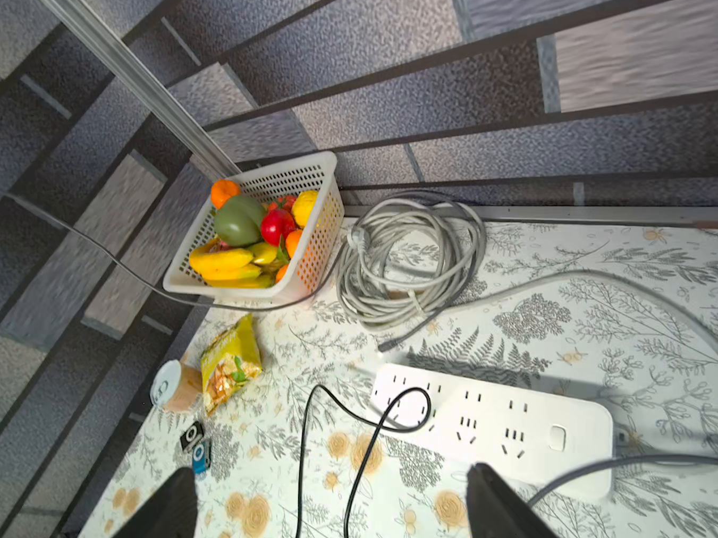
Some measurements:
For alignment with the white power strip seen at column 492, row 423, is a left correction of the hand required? no
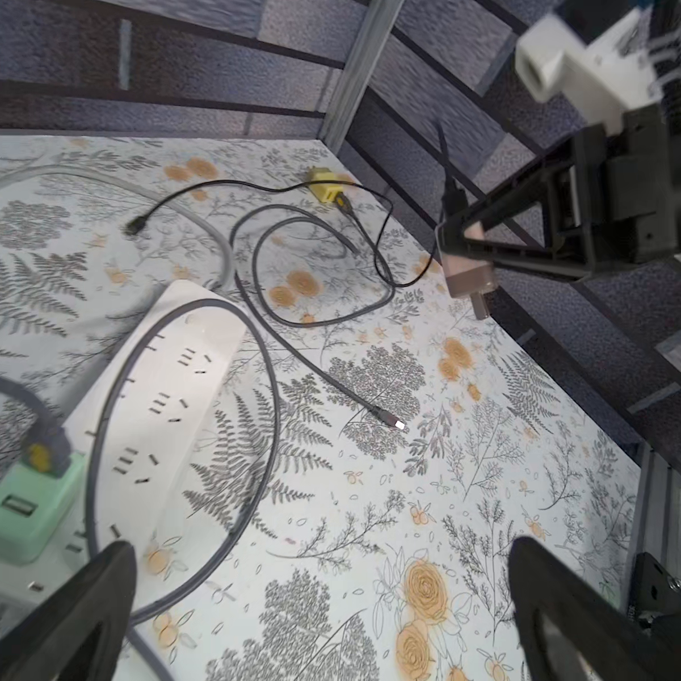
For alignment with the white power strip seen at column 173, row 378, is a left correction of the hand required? yes
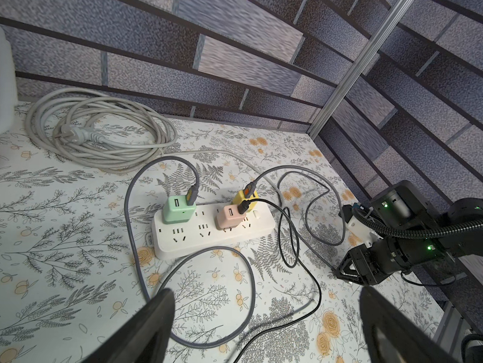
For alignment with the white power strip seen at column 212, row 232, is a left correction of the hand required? yes
